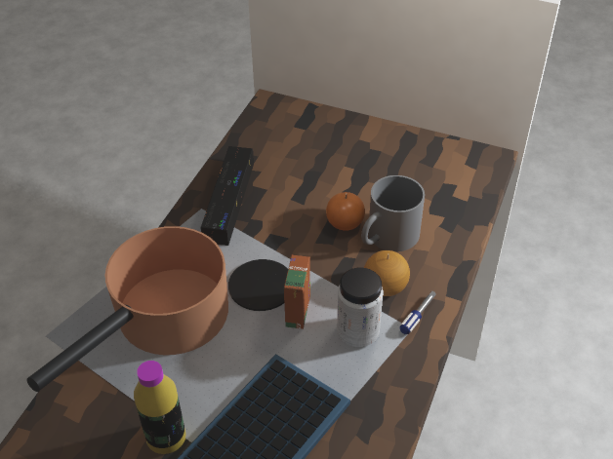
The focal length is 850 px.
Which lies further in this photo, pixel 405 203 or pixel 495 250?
pixel 495 250

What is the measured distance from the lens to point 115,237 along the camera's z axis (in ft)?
7.501

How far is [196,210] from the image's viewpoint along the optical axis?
1431 millimetres

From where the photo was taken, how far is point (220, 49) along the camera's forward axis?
2901 millimetres

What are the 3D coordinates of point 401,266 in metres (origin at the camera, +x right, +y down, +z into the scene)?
(0.142, 0.055, 1.261)

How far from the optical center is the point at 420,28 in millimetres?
1437

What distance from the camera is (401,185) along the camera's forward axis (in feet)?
4.484

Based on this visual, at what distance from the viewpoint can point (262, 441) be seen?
1.104 metres

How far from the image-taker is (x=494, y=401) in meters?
1.913

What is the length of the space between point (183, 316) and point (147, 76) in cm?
177.7

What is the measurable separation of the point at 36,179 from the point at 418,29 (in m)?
1.408

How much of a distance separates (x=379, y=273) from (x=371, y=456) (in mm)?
278

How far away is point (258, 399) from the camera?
115.0 centimetres

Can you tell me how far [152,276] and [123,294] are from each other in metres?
0.059

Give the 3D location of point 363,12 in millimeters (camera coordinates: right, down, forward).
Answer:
(98, -372, 1458)

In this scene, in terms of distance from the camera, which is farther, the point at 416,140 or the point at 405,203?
the point at 416,140

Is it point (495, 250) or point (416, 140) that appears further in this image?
point (495, 250)

